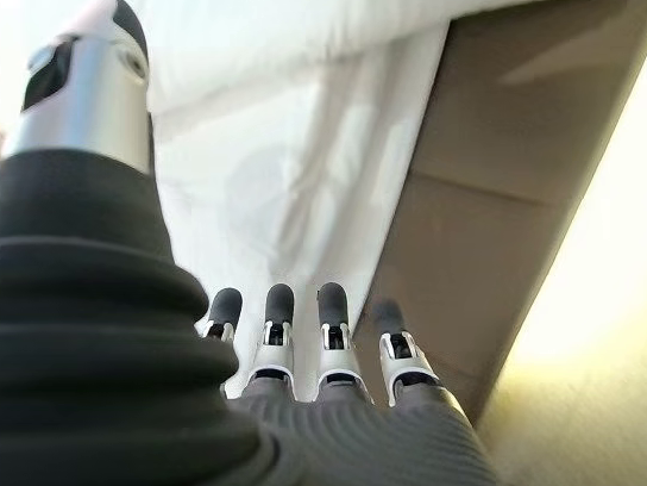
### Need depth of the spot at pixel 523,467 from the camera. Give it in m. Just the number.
0.564

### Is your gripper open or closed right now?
My hand is open, with the thumb and fingers apart.

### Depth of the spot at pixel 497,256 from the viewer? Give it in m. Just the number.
0.444

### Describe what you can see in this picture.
My black and silver robotic hand is held over a wrinkled white cloth beside a brown panel-like surface, with a bright, yellowish area on the right.

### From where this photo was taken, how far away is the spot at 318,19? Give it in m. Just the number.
0.335

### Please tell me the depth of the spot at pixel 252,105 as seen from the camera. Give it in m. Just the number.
0.449

